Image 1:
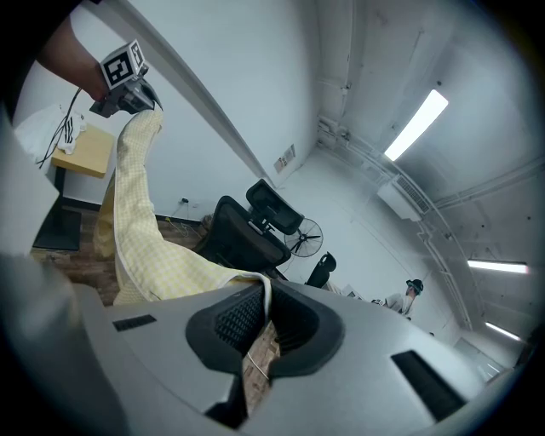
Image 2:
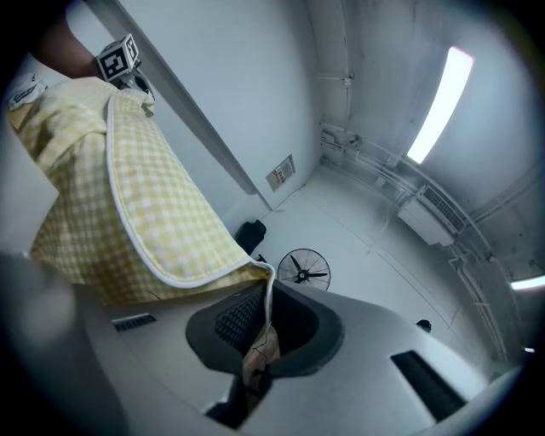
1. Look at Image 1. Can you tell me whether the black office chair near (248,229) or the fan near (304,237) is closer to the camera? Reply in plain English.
The closer one is the black office chair.
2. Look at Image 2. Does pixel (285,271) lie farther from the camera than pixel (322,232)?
No.
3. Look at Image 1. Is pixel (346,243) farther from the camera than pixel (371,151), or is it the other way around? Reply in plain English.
Pixel (346,243) is the more distant one.
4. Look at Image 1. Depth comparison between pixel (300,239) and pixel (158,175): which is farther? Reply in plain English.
The more distant is pixel (300,239).
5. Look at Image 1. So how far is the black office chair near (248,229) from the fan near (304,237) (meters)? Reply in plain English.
It's about 2.06 m.
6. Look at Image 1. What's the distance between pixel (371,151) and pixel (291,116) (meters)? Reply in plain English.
Roughly 1.71 m.
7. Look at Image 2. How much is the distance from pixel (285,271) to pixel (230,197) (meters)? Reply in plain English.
That's roughly 1.40 m.
